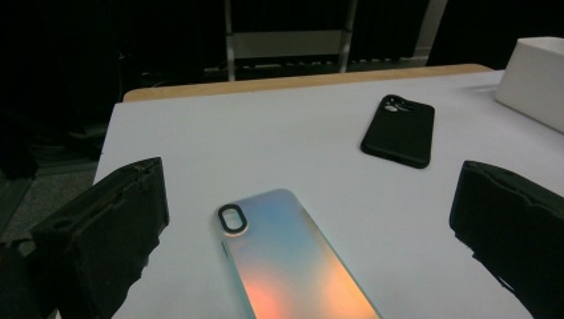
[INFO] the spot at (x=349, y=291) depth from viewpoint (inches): 8
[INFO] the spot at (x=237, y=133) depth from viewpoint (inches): 14
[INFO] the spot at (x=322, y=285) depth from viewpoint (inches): 8
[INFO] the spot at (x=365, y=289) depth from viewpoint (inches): 8
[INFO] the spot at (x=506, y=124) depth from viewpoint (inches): 16
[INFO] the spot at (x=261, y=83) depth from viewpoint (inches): 21
